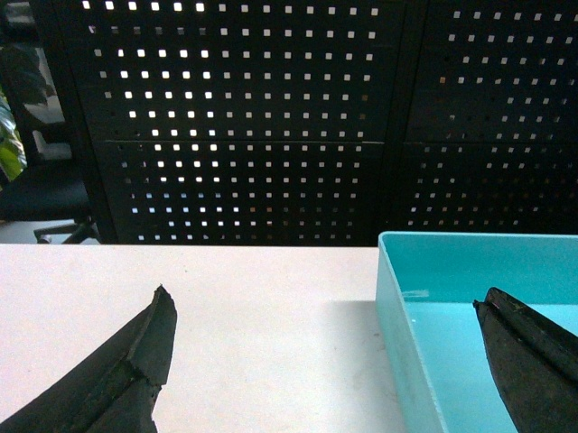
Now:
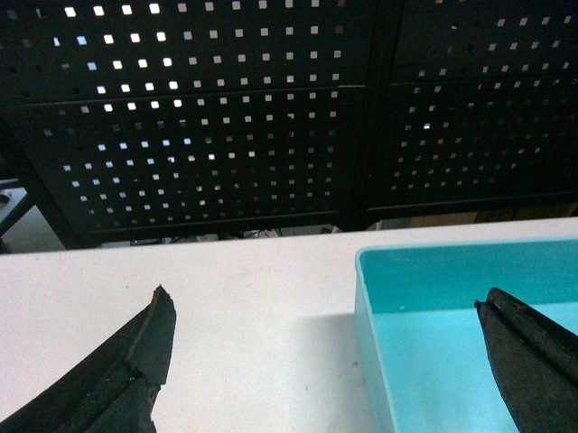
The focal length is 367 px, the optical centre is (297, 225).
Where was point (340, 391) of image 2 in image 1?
[364, 353]
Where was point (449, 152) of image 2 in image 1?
[456, 205]
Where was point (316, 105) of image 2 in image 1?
[343, 157]
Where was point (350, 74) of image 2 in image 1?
[372, 133]
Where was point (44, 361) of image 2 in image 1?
[117, 316]
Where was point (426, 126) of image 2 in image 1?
[436, 180]
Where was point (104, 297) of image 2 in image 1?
[166, 277]
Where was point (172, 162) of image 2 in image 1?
[218, 197]
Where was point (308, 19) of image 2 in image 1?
[341, 89]
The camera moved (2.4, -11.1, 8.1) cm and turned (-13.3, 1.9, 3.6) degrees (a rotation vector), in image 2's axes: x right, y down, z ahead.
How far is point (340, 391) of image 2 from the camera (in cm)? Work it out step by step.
Match in image 1: (364, 353)
Lens distortion: small
Without the rotation = (364, 353) rotated by (13.3, -1.9, -3.6) degrees = (353, 259)
Disparity in y = 259 - 391 = -132 px
Pixels from centre = 259 - 225 = 34 px
Depth = (focal length * move down - pixels from centre * move ahead) / disparity = (367 * (-11.1) - 34 * 8.1) / (-132) = (-4073.7 - 275.4) / (-132) = -4349.1 / (-132) = 32.9 cm
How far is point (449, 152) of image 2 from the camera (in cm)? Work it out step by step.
Match in image 1: (456, 205)
Lens distortion: small
Without the rotation = (456, 205) rotated by (13.3, -1.9, -3.6) degrees = (444, 108)
Disparity in y = 108 - 152 = -44 px
Pixels from centre = 108 - 225 = -117 px
Depth = (focal length * move down - pixels from centre * move ahead) / disparity = (367 * (-11.1) - (-117) * 8.1) / (-44) = (-4073.7 - (-947.7)) / (-44) = -3126 / (-44) = 71.0 cm
